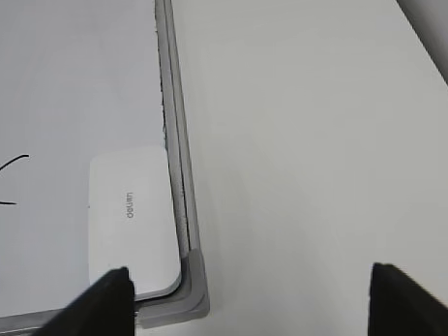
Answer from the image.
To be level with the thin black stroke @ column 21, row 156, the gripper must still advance 299 mm.
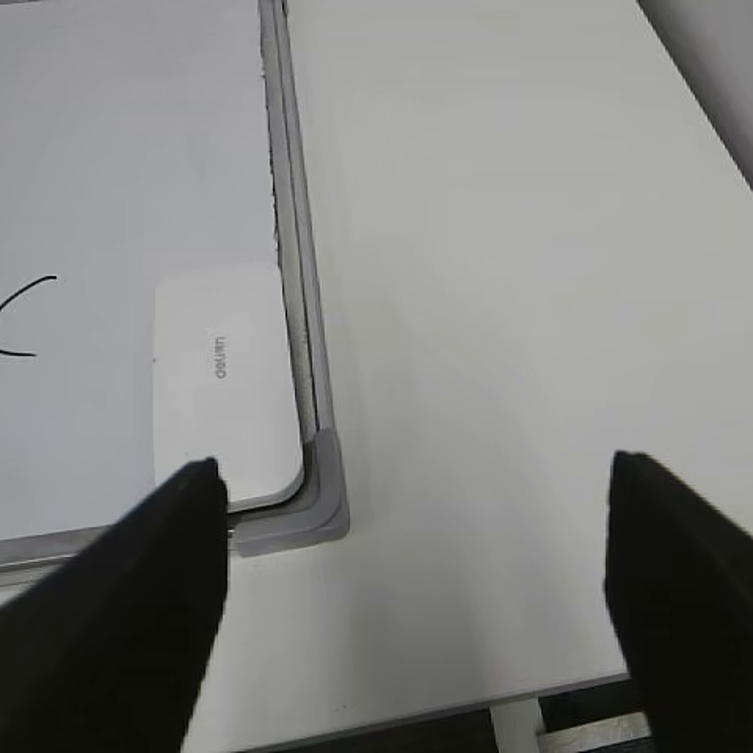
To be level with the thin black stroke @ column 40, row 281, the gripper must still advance 297 mm.
